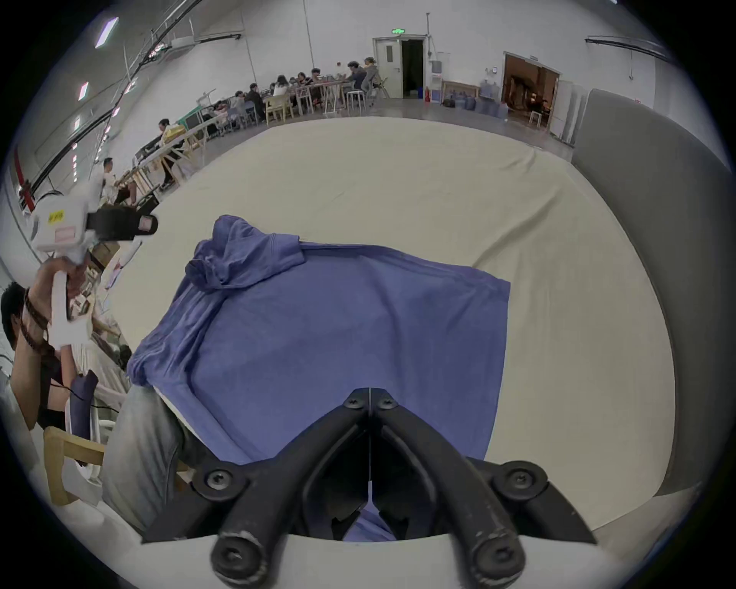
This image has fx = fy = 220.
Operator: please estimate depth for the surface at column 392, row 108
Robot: Roughly 3719 millimeters from the viewpoint.
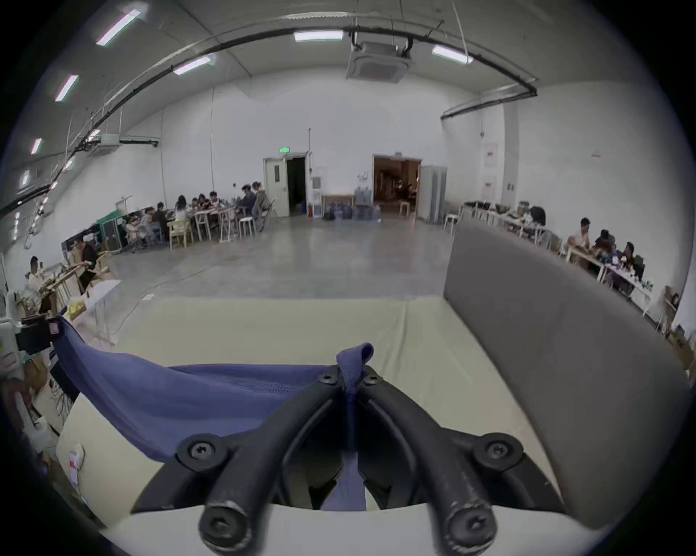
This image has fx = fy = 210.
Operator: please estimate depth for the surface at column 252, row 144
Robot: Roughly 5303 millimeters from the viewpoint.
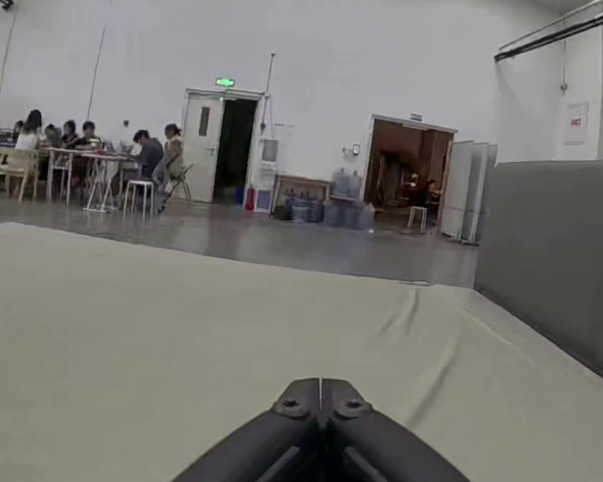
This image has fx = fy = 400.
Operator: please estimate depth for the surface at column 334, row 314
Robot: Roughly 1060 millimeters from the viewpoint.
